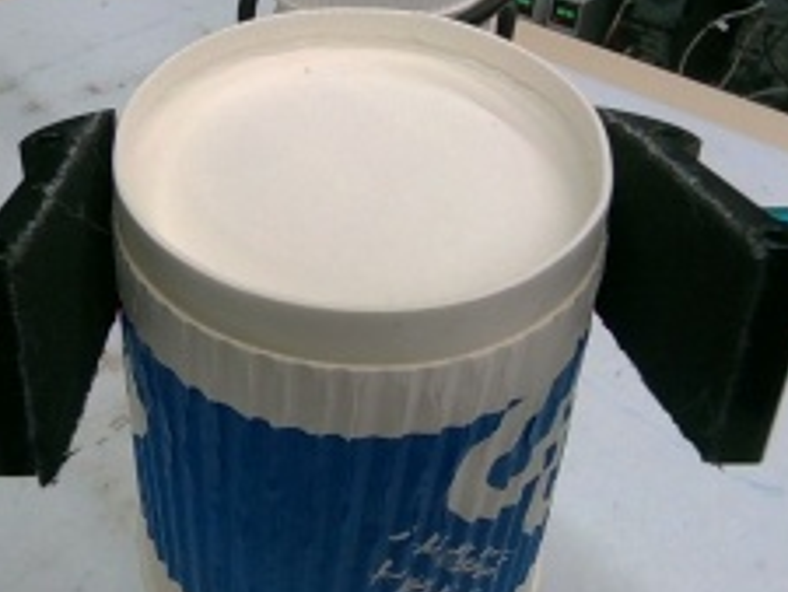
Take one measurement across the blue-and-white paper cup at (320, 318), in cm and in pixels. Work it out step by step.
Actual size ≈ 5.3 cm
Endpoints: (124, 318), (590, 318)
Size in the image = 590 - 124 = 466 px
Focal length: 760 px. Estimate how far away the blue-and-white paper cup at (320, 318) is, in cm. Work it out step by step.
Distance from the camera = focal length * actual size / size in the image = 760 * 5.3 / 466 = 8.6 cm
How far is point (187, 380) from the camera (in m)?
0.083
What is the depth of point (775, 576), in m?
0.225
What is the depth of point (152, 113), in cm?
9.5
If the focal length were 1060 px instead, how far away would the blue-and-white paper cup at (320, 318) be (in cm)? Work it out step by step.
Distance from the camera = focal length * actual size / size in the image = 1060 * 5.3 / 466 = 12.1 cm
